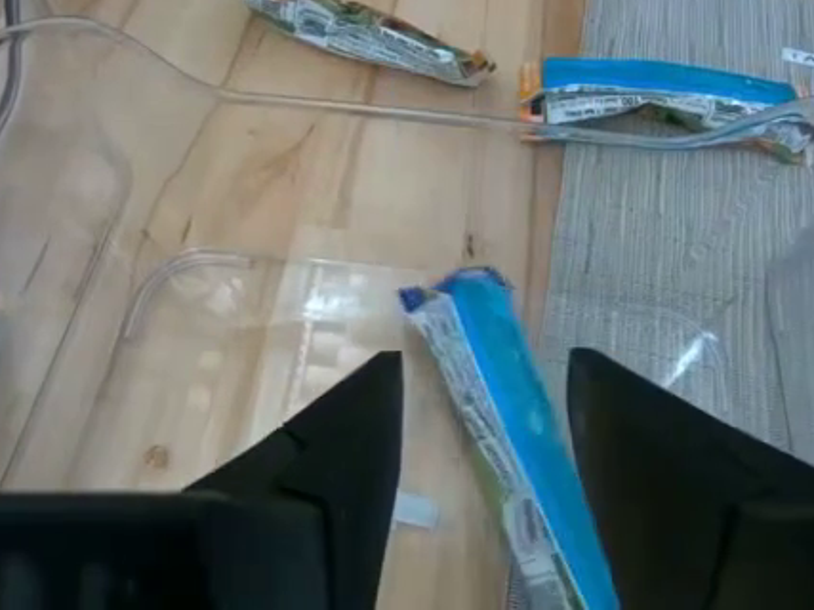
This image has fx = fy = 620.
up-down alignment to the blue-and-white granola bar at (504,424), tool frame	6.1 cm down.
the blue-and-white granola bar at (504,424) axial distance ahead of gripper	7.8 cm.
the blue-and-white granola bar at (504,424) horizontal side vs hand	Right.
